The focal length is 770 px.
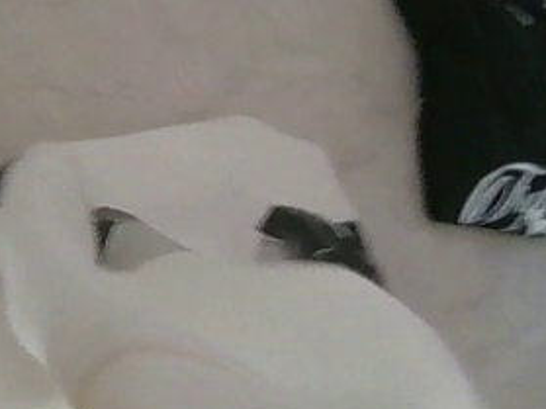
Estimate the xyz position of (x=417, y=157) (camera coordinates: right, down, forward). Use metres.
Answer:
(0.097, -0.033, 0.545)

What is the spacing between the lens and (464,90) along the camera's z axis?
54.5 cm

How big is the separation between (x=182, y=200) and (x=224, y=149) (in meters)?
0.053

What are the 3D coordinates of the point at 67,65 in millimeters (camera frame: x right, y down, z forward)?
(-98, -66, 355)

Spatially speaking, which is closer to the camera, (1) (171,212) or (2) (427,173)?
(1) (171,212)

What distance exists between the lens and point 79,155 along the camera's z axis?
0.326 metres

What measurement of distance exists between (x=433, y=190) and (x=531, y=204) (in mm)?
82

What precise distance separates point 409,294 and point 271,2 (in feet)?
0.656

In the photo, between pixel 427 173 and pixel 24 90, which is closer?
pixel 24 90

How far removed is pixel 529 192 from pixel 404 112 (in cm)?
10.2

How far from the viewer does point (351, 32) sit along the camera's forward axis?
1.750 ft

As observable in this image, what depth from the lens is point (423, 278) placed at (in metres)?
0.509

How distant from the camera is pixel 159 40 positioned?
1.321 ft

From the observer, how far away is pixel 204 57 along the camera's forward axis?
423 millimetres

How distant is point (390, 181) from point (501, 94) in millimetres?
109

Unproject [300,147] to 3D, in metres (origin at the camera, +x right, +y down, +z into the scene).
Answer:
(0.015, -0.032, 0.441)

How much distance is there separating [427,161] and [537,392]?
0.178 metres

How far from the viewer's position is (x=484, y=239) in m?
0.575

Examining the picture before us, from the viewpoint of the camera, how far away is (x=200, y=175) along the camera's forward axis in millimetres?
369

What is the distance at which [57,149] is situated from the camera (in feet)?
1.065
